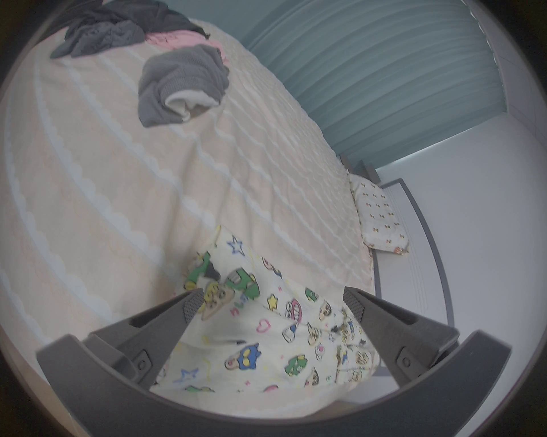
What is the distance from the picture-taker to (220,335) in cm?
12.0

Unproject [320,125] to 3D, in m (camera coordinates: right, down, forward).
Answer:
(0.460, -0.886, 1.217)

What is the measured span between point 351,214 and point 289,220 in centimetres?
58.7

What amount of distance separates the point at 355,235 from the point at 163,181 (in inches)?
30.80

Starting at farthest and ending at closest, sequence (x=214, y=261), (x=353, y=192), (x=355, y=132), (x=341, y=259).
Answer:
(x=355, y=132), (x=353, y=192), (x=341, y=259), (x=214, y=261)

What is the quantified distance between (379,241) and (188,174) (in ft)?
3.27

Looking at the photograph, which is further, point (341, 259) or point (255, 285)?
point (341, 259)

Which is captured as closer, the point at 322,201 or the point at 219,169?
the point at 219,169

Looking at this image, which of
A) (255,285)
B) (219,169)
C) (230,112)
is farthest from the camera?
(230,112)

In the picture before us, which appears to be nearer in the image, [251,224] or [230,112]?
[251,224]

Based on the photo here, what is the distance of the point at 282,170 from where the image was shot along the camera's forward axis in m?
0.36

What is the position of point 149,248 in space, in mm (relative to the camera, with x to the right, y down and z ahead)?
(-126, 30, 123)

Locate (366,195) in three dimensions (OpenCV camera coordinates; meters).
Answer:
(0.690, -0.168, 0.969)

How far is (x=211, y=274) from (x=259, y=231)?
0.11 meters

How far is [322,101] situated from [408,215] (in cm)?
117.9

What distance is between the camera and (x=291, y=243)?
0.29 meters

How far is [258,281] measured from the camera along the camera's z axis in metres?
0.18

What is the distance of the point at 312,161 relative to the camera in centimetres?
57.2

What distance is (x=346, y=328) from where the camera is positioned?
30.1 centimetres

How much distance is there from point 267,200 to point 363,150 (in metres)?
1.56

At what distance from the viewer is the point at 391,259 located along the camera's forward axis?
834mm

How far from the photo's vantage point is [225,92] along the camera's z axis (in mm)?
298

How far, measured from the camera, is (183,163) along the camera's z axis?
0.560 ft
